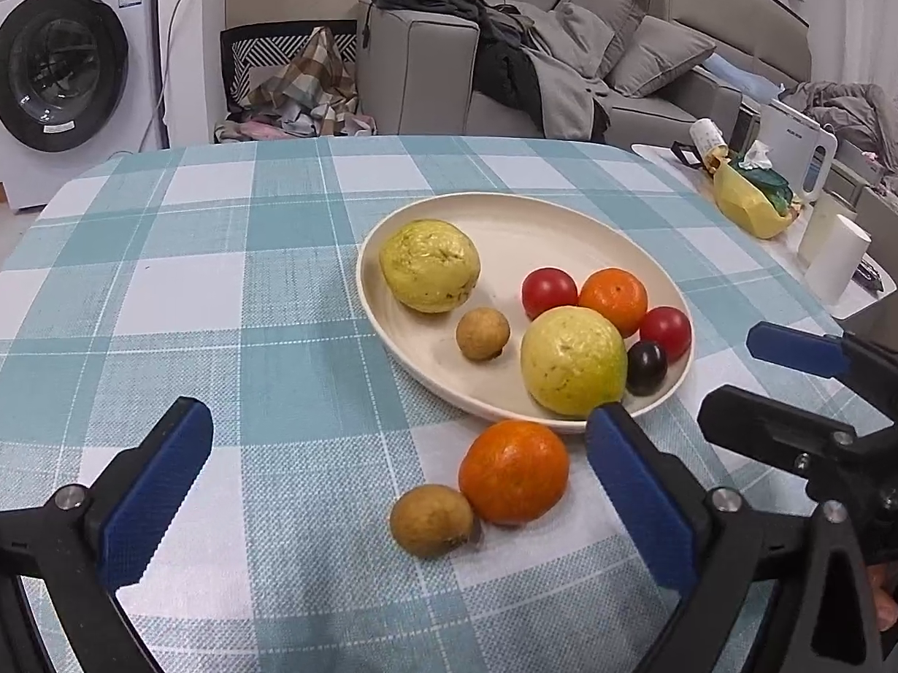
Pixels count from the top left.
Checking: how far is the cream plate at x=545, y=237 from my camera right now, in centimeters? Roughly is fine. Depth: 31 cm.
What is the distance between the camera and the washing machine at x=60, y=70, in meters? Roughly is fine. The washing machine at x=60, y=70 sits about 1.03 m away.
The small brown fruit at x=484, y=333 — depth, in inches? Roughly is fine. Somewhere near 8 in.
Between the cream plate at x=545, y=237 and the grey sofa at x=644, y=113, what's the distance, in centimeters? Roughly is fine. The distance is about 124 cm.
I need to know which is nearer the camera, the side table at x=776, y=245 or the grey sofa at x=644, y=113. I'd say the side table.
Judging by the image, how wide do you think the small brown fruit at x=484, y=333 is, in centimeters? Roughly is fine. The small brown fruit at x=484, y=333: about 3 cm.
